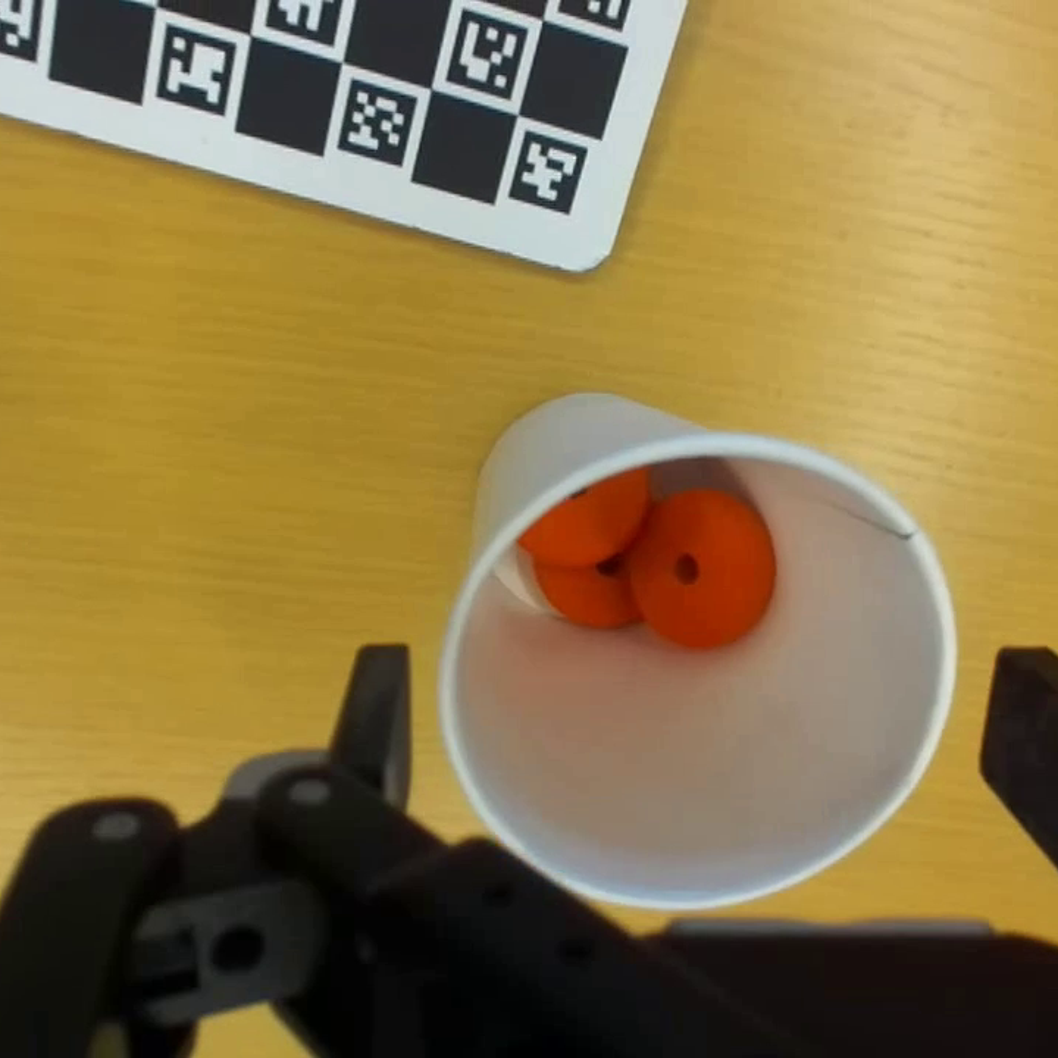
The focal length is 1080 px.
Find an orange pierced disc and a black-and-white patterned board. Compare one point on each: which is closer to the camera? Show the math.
Orange pierced disc: at (584, 589), depth ≈ 27.1 cm
Black-and-white patterned board: at (445, 115), depth ≈ 24.2 cm
Depths: 24.2 < 27.1
Answer: black-and-white patterned board
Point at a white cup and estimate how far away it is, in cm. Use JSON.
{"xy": [681, 773], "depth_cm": 22.1}
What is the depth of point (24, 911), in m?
0.095
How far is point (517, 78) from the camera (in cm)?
24.0
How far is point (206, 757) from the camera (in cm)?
29.8
